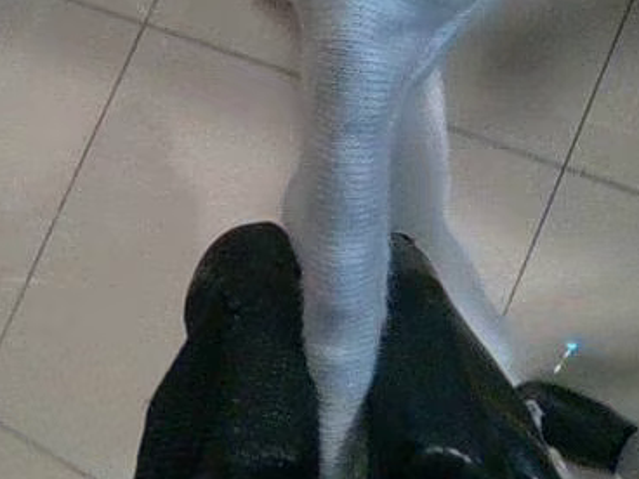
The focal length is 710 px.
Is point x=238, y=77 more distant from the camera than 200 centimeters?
Nope.
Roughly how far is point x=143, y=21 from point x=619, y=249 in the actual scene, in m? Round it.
Estimated: 0.62 meters.
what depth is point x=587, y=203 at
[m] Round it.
It's 0.78 meters away.
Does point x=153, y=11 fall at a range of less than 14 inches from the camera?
Nope.
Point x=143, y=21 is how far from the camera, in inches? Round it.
Close to 35 inches.
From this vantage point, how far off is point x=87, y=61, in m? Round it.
Roughly 0.89 meters from the viewpoint.
